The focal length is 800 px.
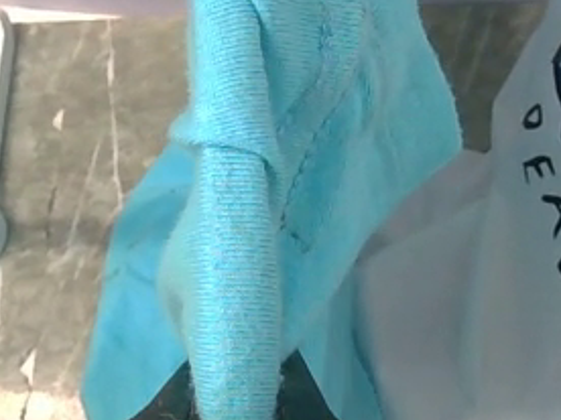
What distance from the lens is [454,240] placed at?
1.725 ft

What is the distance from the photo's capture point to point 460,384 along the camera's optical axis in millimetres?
504

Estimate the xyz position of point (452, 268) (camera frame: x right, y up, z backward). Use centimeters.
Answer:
(11.3, -4.0, -52.8)

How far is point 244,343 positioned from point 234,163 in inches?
0.89

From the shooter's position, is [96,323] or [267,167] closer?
[267,167]

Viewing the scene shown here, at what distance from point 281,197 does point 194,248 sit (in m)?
0.013

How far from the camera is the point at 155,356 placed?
0.540m

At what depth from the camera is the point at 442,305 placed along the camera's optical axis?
527mm

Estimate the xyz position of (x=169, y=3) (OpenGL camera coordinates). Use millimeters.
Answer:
(-89, 166, -654)

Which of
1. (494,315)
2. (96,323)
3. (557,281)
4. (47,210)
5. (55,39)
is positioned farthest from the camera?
(55,39)

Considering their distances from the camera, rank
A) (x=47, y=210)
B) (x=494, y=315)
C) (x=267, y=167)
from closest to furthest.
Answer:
(x=267, y=167) → (x=494, y=315) → (x=47, y=210)

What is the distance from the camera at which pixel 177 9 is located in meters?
0.658

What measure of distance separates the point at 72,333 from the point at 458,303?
27.9cm

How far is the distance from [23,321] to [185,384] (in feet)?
1.688

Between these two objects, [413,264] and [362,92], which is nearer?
[362,92]

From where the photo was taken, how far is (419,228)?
0.540 m

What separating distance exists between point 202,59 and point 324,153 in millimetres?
26

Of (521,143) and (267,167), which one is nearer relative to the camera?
(267,167)

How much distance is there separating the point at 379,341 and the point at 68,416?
0.761 ft

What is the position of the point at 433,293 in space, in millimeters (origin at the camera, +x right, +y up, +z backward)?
(102, -56, -529)

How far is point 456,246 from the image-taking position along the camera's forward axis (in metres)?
0.526

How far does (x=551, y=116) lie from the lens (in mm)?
458

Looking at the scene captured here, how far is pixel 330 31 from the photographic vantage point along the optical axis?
4.32 inches
